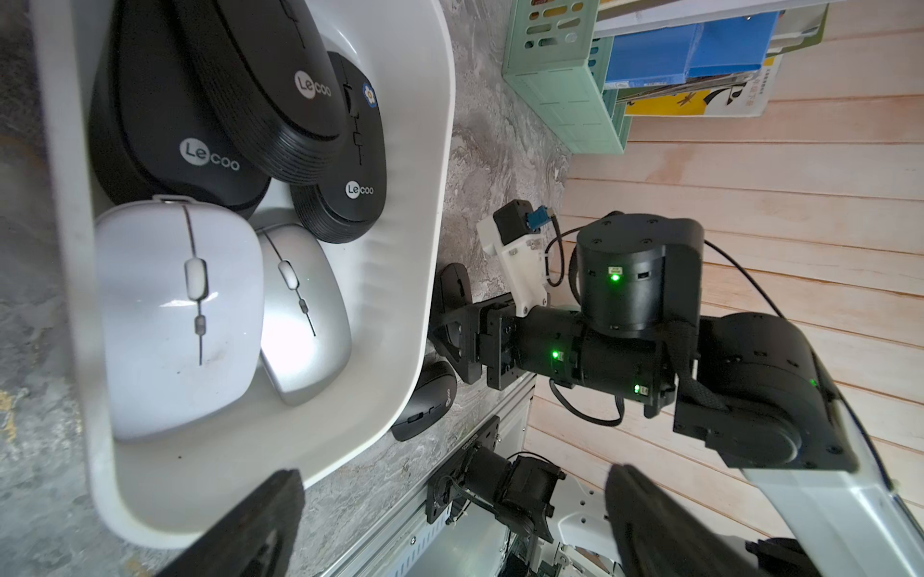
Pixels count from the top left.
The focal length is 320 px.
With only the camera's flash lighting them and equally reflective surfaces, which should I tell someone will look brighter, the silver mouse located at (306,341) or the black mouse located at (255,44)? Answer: the black mouse
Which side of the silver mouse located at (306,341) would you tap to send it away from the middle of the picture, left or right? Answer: right
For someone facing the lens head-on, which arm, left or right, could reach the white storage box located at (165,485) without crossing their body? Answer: right
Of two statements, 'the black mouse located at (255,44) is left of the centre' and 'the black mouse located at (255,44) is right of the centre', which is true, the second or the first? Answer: the first
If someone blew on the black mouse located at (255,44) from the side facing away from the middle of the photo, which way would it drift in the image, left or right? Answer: right
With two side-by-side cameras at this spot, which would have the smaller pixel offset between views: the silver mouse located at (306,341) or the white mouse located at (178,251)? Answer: the silver mouse
